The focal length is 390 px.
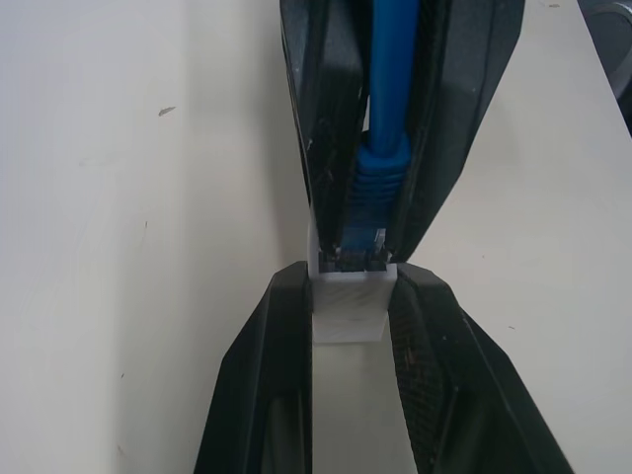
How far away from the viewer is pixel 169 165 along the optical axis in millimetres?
143

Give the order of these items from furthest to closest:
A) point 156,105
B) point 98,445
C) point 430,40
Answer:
point 156,105 > point 98,445 > point 430,40

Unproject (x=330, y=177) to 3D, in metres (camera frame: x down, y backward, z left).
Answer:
(-0.010, -0.066, -0.002)

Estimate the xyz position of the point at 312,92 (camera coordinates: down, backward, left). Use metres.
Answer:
(-0.022, -0.059, 0.001)

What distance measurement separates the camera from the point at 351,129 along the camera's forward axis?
0.062m

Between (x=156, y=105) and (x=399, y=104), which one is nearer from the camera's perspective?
(x=399, y=104)

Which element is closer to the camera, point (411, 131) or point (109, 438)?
point (411, 131)

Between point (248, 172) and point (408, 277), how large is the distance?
0.259 ft

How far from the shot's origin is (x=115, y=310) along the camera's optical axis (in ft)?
0.400

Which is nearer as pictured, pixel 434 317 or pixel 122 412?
pixel 434 317

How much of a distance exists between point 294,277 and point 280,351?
2.0cm

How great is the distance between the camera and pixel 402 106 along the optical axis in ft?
0.201

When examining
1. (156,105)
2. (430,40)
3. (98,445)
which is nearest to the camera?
(430,40)

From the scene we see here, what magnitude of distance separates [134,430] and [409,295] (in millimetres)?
86

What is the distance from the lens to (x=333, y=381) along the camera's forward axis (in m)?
0.103

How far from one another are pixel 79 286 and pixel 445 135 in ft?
0.399

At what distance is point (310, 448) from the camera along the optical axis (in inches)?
2.58

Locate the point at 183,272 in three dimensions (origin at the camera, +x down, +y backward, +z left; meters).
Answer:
(0.011, -0.125, 0.043)

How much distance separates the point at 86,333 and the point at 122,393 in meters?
0.023

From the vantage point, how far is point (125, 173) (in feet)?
0.467

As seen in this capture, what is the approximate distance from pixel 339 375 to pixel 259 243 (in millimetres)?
49

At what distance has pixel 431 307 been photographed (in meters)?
0.072

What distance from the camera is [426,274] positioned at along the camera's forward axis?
3.31 inches
